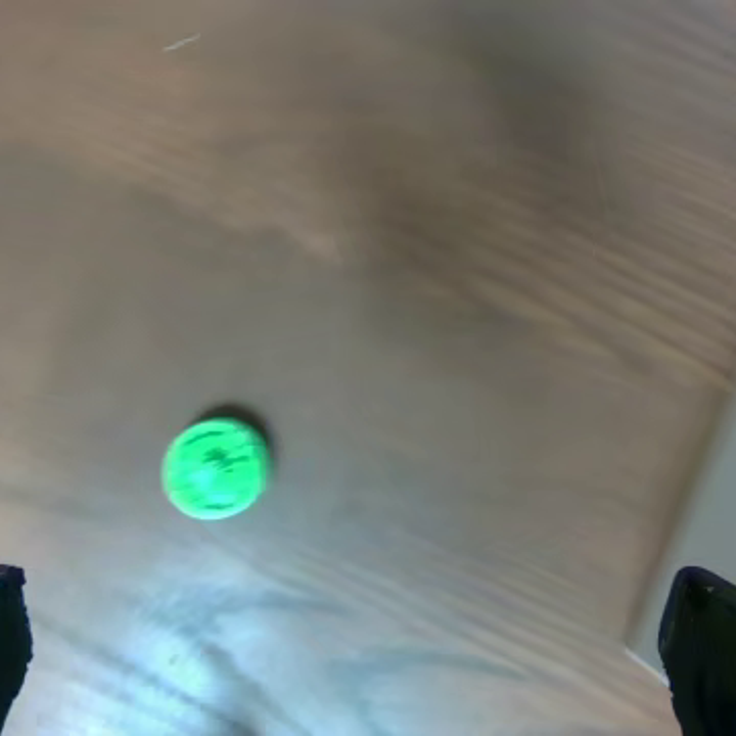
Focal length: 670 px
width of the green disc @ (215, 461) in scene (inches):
2.2
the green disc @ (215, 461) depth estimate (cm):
35.2
